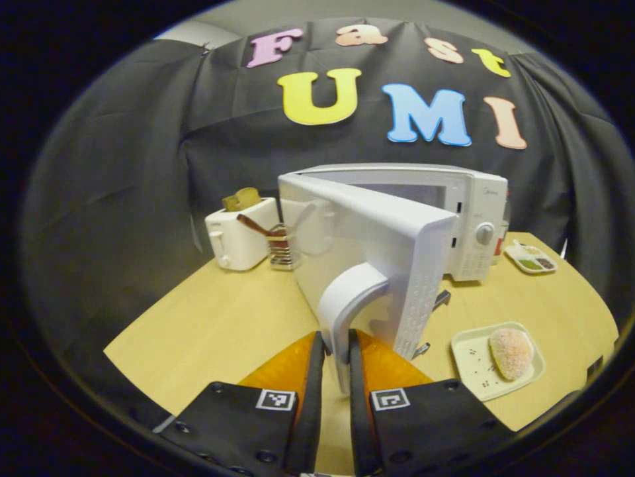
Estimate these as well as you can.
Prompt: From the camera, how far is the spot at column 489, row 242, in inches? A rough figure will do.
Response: 13 in from the camera.

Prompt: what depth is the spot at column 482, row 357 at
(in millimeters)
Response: The camera is 201 mm from the spot at column 482, row 357.

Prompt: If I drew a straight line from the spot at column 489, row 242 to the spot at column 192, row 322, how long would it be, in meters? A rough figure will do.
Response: About 0.64 m apart.

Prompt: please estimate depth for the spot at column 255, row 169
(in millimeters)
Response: Its depth is about 825 mm.

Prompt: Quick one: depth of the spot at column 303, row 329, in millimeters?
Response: The spot at column 303, row 329 sits about 336 mm away.

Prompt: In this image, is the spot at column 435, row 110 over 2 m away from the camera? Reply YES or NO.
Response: NO.

